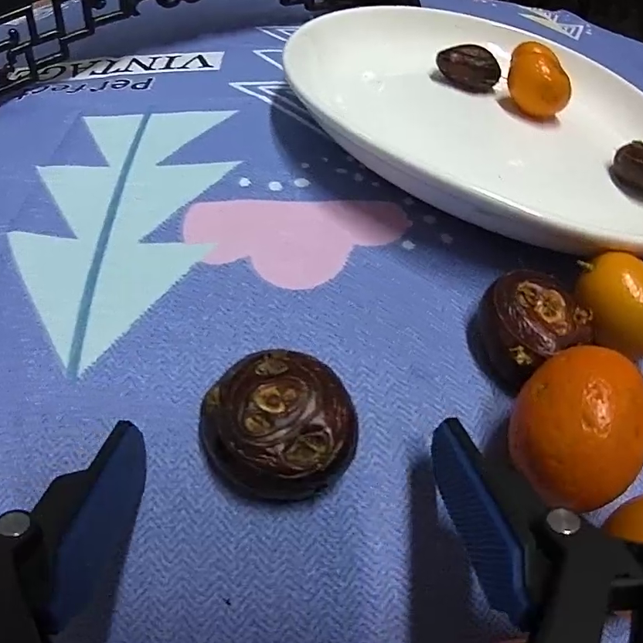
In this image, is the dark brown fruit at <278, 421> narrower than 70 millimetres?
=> yep
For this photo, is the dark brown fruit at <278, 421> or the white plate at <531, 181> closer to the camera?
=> The closer one is the dark brown fruit.
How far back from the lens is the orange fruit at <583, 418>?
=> That's 95 millimetres.
